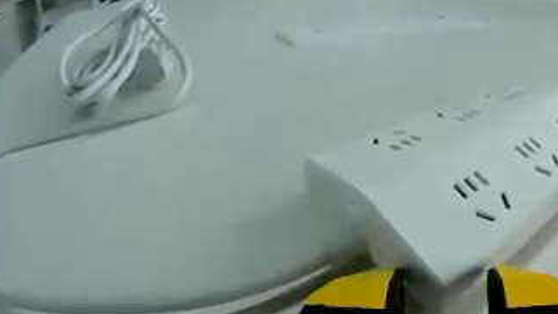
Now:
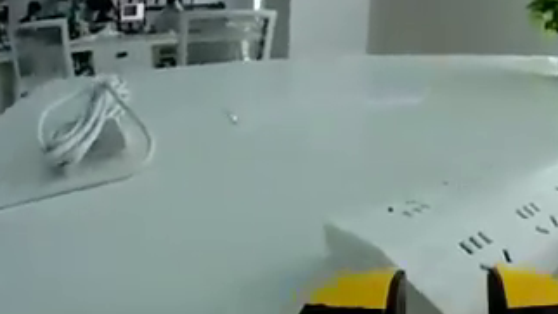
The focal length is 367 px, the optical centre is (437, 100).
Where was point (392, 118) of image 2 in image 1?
[454, 43]
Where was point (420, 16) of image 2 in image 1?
out of view
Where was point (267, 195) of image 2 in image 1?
[332, 130]
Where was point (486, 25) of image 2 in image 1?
out of view
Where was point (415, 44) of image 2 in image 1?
out of view
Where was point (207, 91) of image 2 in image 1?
[245, 9]
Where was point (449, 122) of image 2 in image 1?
[514, 51]
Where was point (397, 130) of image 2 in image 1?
[462, 57]
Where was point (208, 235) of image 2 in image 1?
[269, 184]
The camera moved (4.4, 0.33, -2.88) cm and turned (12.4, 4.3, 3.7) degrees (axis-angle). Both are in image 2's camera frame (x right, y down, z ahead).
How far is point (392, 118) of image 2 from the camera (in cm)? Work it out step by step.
Same point in image 1: (454, 43)
Lens distortion: small
With the camera's turn undone = (454, 43) rotated by (-12.4, -4.3, -3.7) degrees = (425, 123)
Parallax in x = 425 - 392 = 33 px
Pixels from centre = 425 - 437 = -12 px
Depth = (focal length × move right - pixels from centre × move ahead) / parallax = (367 × 4.4 - (-12) × (-2.88)) / 33 = (1614.8 - 34.56) / 33 = 1580.24 / 33 = 47.9 cm
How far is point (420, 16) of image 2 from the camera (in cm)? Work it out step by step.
Same point in image 1: out of view, so can't triangulate
Depth ≈ 346.4 cm
